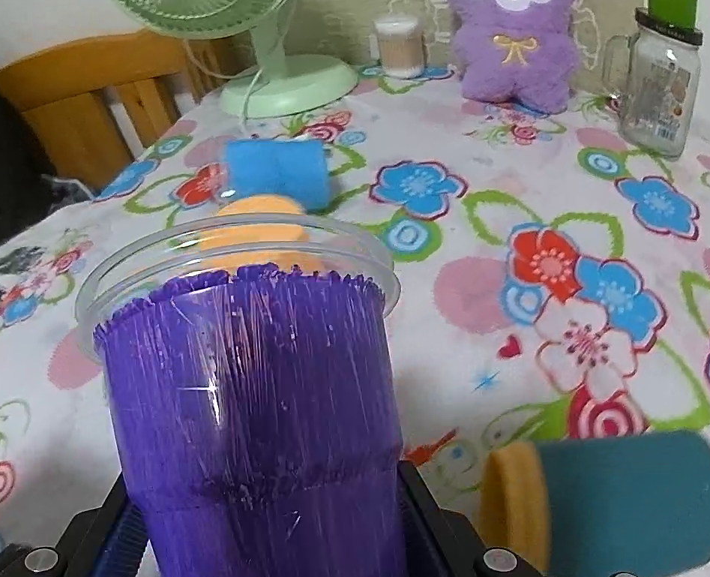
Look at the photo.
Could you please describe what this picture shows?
A gripper is at a clear cup with a purple interior above a table with a floral cloth, where other cups or cylinders, a green fan, a purple plush toy and a glass jar can also be seen.
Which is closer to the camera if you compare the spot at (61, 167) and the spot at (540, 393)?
The spot at (540, 393).
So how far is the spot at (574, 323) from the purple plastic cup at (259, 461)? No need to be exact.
9 inches.
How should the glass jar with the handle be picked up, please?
Gently, by its handle or body.
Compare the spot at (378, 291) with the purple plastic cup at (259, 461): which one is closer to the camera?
The purple plastic cup at (259, 461).
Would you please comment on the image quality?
The scene is fairly bright, but the image looks a little soft and grainy.
